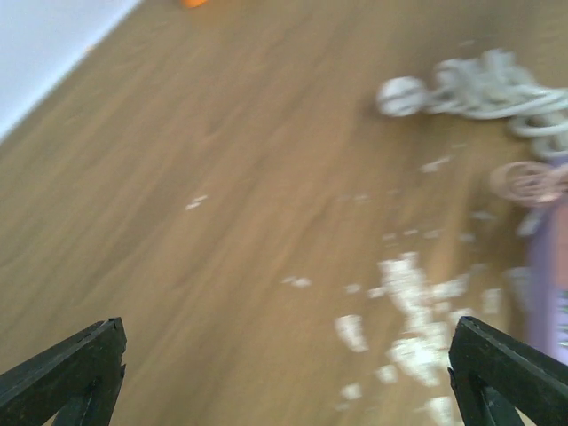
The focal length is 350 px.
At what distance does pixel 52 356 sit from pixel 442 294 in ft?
0.824

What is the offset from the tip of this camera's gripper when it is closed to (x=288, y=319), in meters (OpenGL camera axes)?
(0.004, -0.044, -0.167)

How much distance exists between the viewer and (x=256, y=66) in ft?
1.301

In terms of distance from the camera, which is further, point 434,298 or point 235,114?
point 235,114

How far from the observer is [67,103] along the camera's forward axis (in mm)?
408

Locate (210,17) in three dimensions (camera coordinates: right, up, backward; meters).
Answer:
(-0.094, 0.261, -0.452)

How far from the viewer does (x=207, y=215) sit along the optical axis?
313 mm

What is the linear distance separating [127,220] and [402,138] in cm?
26.8

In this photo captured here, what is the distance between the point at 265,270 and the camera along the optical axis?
0.283m

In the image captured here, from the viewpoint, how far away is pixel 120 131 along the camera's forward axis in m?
0.376

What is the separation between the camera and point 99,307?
0.935 ft

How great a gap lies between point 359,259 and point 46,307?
10.41 inches

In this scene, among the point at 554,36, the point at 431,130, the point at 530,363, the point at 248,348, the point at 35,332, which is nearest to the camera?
the point at 530,363

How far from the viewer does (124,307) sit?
0.283 meters

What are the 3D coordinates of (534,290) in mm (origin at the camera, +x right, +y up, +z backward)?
(179, -53, -245)

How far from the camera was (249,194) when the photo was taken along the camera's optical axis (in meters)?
0.318

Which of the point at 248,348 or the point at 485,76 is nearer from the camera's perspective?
the point at 248,348

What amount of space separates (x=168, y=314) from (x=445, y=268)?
219 millimetres

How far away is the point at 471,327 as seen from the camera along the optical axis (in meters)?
0.084

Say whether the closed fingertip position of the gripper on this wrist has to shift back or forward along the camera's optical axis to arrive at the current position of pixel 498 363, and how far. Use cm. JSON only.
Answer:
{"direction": "back", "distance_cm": 2.2}

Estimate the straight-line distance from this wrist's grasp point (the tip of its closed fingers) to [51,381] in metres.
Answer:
0.054

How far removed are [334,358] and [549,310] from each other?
14.2 cm

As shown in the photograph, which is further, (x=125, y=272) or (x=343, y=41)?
(x=343, y=41)

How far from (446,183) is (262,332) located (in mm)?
199

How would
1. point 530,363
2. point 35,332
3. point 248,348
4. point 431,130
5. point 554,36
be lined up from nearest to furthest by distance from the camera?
point 530,363
point 248,348
point 35,332
point 431,130
point 554,36

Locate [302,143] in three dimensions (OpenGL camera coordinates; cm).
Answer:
(1.9, 7.1, -33.8)

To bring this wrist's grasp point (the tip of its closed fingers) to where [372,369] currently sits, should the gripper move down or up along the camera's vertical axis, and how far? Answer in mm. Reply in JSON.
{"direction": "down", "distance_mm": 72}
